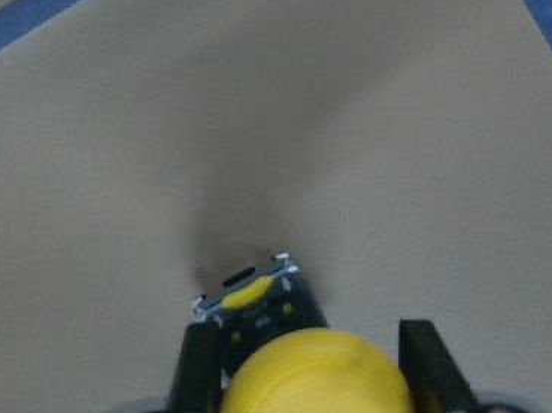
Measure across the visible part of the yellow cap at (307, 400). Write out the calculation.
Physical size: about 3.8 cm
Edge pixels: (224, 400), (409, 400)
Apparent size = 409 - 224 = 185 px
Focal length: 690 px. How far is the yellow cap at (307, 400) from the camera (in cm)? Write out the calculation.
Depth = focal length * physical size / apparent size = 690 * 3.8 / 185 = 14.2 cm
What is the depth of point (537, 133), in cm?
20.7
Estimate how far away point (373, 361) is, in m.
0.144
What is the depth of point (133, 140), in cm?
20.7
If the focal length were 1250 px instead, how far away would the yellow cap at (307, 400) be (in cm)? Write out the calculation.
Depth = focal length * physical size / apparent size = 1250 * 3.8 / 185 = 25.7 cm
